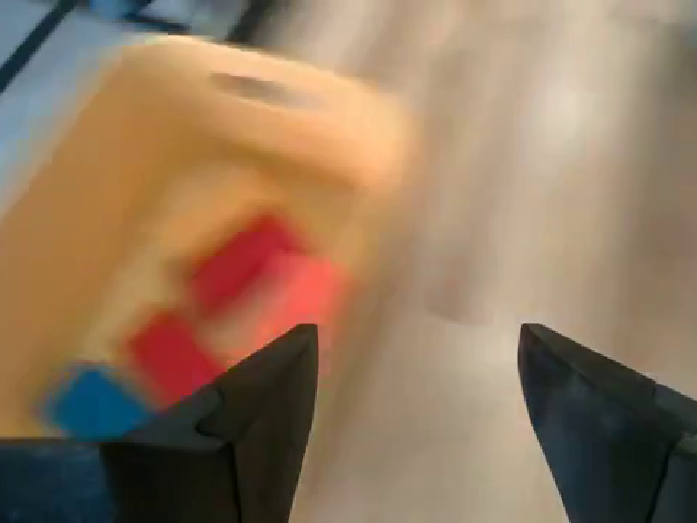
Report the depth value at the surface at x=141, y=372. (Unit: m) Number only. 0.219
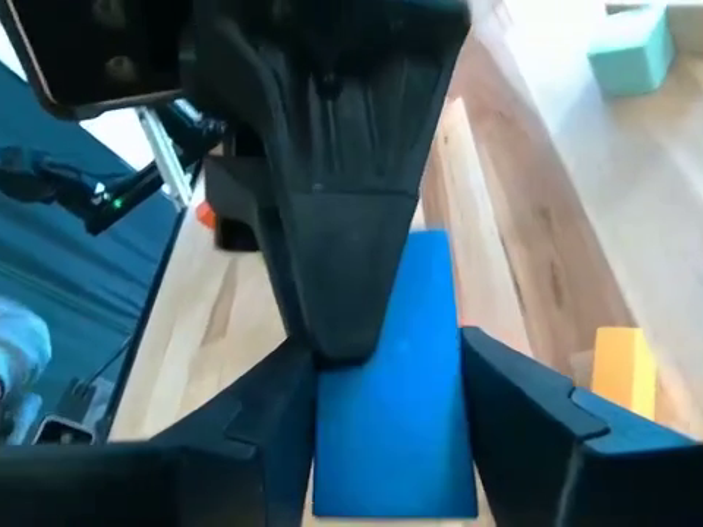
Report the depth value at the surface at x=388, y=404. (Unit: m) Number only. 0.090
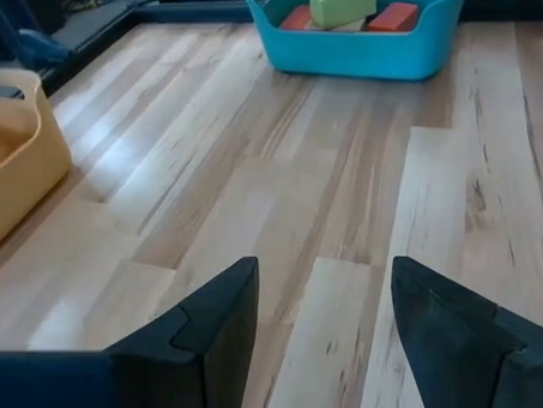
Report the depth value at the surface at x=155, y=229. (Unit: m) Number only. 0.290
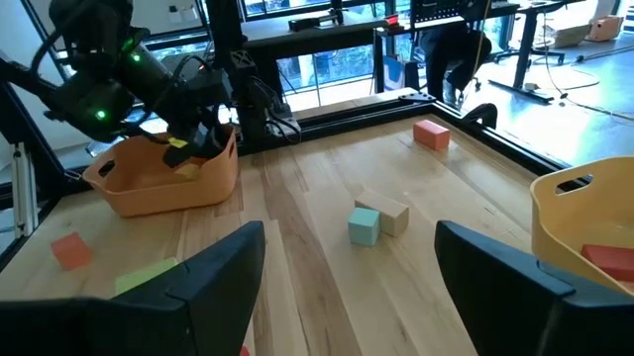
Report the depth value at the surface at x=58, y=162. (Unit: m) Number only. 0.546
